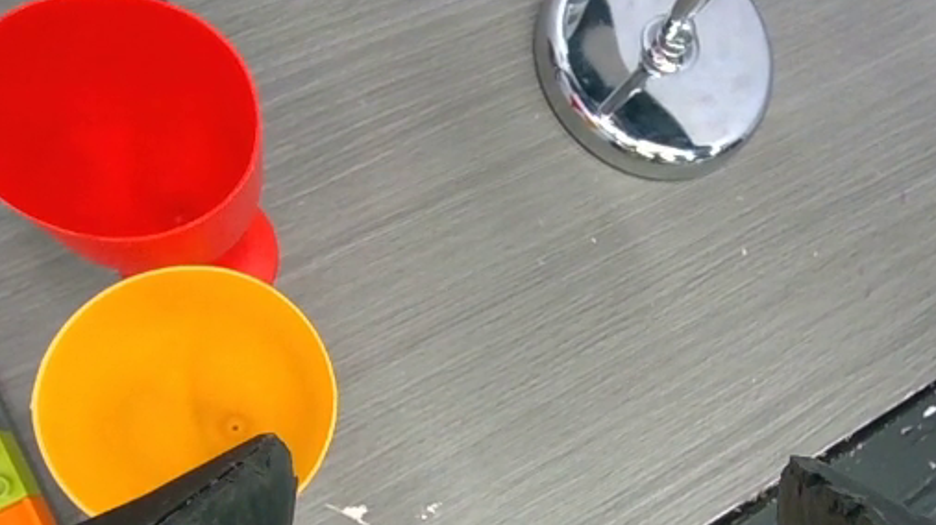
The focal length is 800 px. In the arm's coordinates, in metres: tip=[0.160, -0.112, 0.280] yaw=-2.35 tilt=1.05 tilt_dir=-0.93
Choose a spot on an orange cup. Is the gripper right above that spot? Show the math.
Orange cup: pixel (187, 365)
Where the gripper would land: (405, 482)
Gap right in the picture ≈ -0.091 m
Gap up in the picture ≈ 0.041 m
Picture right, in the arm's axes = (cos(yaw), sin(yaw)) = (cos(-2.35), sin(-2.35)) = (-0.703, -0.711)
Picture up, in the arm's axes = (-sin(yaw), cos(yaw)) = (0.711, -0.703)
Move = gap right × picture right + gap up × picture up = -0.091 × (-0.703, -0.711) + 0.041 × (0.711, -0.703) = (0.093, 0.036) m
New position = tip + move = (0.160, -0.112) + (0.093, 0.036) = (0.253, -0.076) m
Length of the move = √(0.093² + 0.036²) = 0.100 m
Lined up (within 0.02 m)? 0.100 ≥ 0.02, so no
